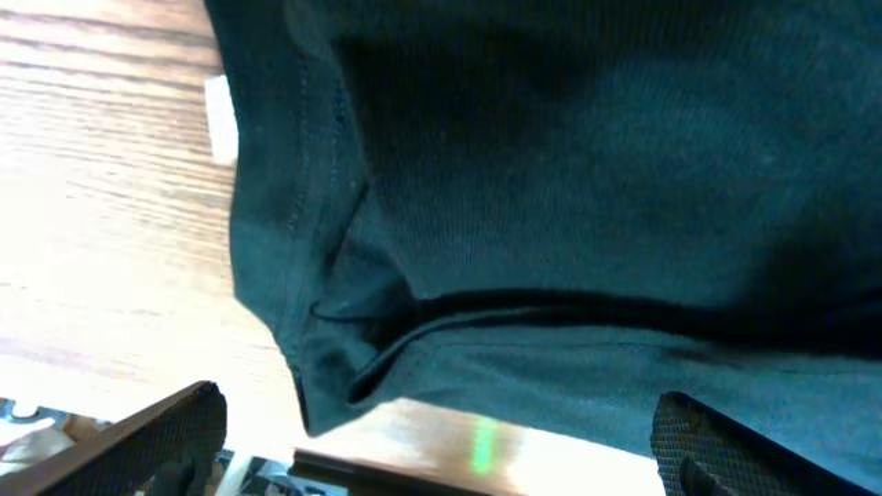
Please tell me how far I should go up or down in the tool frame to center on the small white tag. Answer in cm. Answer: Up: 5.2 cm
Compute the x-y correction (end-effector frame, no approach) needed to point the gripper at the fabric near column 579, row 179. Answer in cm. Answer: Right: 3.1 cm and up: 4.2 cm
Along the tool's pointing axis, how far past the tip is the fabric, in cm? Answer: 2.6 cm
How far apart sideways are the gripper tips and the small white tag, and in what direction, in cm? Answer: Left: 5.6 cm
Approach-axis distance from fingertips to the small white tag, please. Answer in cm. Answer: 4.5 cm
